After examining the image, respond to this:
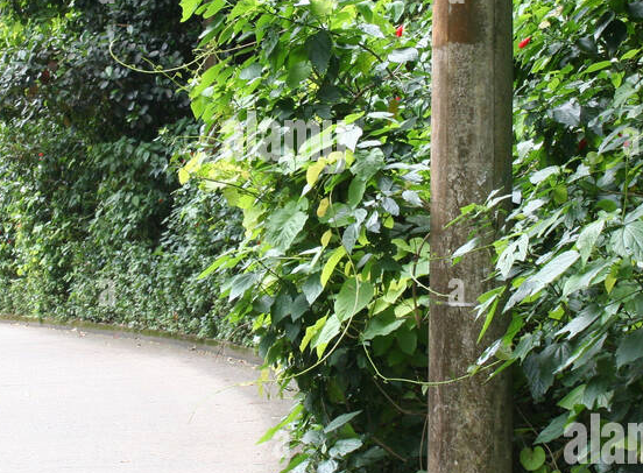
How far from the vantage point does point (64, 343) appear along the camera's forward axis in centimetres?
1809

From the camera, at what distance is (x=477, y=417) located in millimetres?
3801

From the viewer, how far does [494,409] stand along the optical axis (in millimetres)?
3808

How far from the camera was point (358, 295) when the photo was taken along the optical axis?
157 inches

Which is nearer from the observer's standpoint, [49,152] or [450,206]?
[450,206]

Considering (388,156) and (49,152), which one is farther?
(49,152)

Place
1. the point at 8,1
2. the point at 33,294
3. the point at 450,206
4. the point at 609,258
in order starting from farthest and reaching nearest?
the point at 33,294 > the point at 8,1 > the point at 450,206 > the point at 609,258

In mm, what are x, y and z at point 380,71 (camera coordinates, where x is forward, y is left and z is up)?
(4768, -235, 662)

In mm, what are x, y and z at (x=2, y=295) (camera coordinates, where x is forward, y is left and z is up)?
(24105, 6488, -1196)

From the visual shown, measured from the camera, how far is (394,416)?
4.39m

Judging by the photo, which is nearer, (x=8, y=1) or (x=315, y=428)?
(x=315, y=428)

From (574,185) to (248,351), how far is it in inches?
451

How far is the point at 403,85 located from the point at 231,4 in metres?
1.06

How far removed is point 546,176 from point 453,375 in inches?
28.3

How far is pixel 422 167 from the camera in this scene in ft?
14.4

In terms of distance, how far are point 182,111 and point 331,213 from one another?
45.2ft

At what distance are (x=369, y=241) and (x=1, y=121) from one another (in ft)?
57.6

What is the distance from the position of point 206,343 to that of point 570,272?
13.1 metres

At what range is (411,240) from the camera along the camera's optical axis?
421cm

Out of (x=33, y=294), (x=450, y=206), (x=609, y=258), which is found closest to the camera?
(x=609, y=258)

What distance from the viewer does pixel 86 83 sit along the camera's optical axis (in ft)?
56.3

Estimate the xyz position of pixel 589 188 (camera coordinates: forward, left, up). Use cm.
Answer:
(363, -81, 15)

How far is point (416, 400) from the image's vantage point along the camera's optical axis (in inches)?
171
